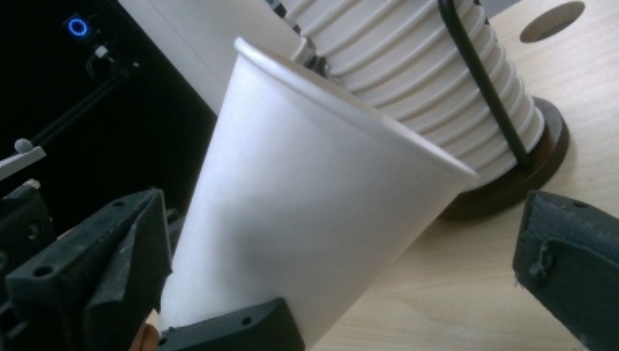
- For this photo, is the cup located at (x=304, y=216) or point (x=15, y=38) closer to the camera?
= cup located at (x=304, y=216)
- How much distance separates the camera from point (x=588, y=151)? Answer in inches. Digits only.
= 7.6
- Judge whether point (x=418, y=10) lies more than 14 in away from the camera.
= No.
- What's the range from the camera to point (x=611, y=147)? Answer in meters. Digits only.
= 0.186
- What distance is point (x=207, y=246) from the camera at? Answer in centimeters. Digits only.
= 11.2
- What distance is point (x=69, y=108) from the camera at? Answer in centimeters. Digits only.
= 133.4
